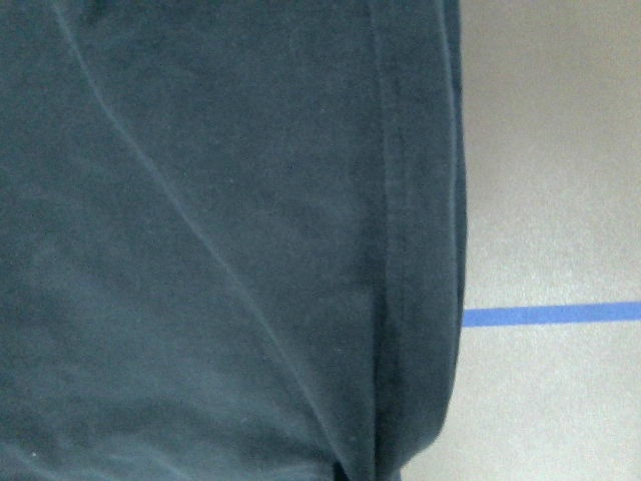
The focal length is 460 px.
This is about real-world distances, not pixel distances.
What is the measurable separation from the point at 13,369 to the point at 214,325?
121 mm

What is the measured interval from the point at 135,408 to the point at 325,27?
19.6cm

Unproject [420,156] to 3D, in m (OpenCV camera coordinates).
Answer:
(0.035, -0.029, 0.164)

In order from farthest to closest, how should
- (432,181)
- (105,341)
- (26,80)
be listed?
(105,341) → (26,80) → (432,181)

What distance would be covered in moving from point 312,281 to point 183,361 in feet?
0.27

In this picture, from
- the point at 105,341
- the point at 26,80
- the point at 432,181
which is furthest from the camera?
the point at 105,341

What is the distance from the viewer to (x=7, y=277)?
0.23m

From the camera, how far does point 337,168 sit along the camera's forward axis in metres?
0.17

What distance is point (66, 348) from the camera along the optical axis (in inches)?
9.08

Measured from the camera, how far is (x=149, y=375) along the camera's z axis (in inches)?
8.72

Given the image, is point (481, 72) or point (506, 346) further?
point (506, 346)

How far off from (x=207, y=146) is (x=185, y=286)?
6.5cm

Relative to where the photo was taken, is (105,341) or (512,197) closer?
(512,197)

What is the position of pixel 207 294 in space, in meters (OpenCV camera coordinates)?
(-0.050, 0.024, 0.204)

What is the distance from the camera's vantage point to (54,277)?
0.719 feet

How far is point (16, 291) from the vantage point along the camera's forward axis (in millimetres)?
228

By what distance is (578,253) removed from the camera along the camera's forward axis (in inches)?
7.99

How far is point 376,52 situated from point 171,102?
0.08 meters

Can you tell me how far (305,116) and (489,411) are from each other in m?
0.18

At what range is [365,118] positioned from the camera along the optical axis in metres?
0.17

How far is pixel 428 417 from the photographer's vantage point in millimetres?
152

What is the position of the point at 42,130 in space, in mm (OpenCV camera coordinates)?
(-118, -46, 195)
